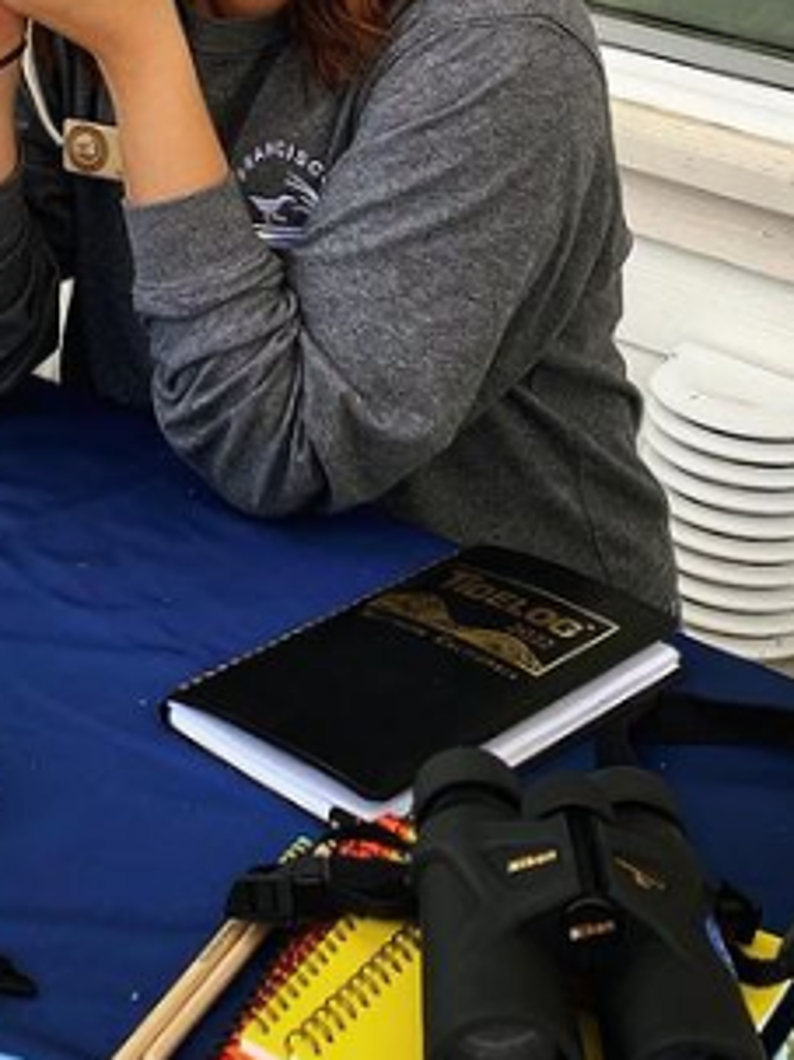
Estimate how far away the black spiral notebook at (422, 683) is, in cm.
120.2
